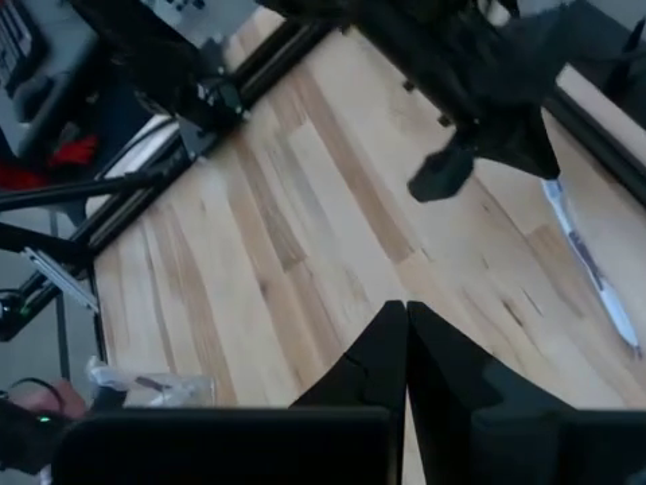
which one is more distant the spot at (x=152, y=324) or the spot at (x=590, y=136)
The spot at (x=152, y=324)

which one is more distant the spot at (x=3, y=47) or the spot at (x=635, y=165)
The spot at (x=3, y=47)

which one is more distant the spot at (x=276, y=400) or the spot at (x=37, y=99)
The spot at (x=37, y=99)

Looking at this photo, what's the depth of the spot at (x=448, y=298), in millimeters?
439 millimetres

